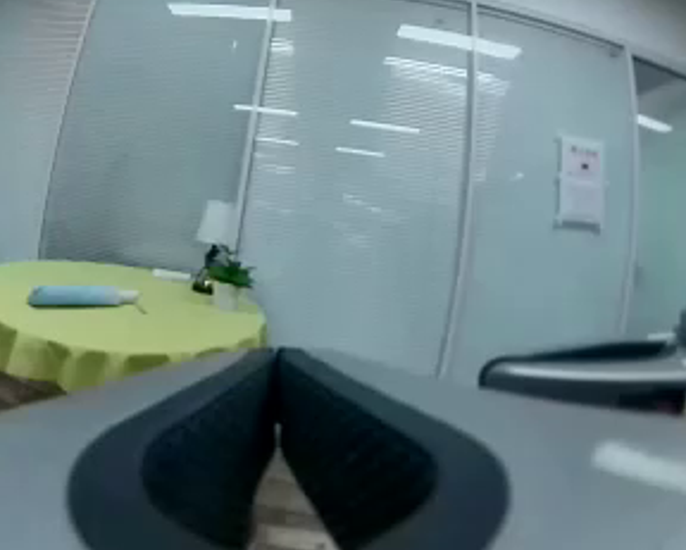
Work out how far the surface at column 256, row 215 is from the camera's viewpoint.
Answer: ~165 centimetres
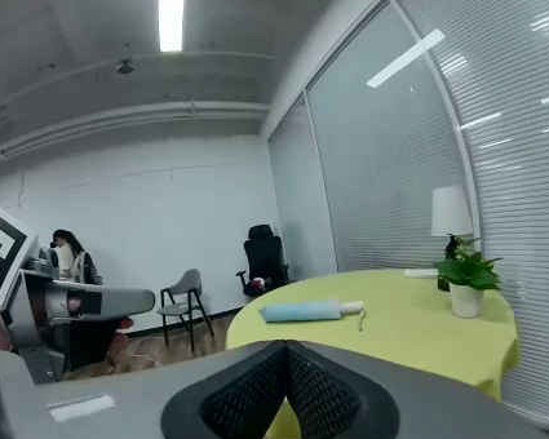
Work out how far the surface at column 355, row 261 is from the camera's viewpoint.
Answer: ~138 centimetres
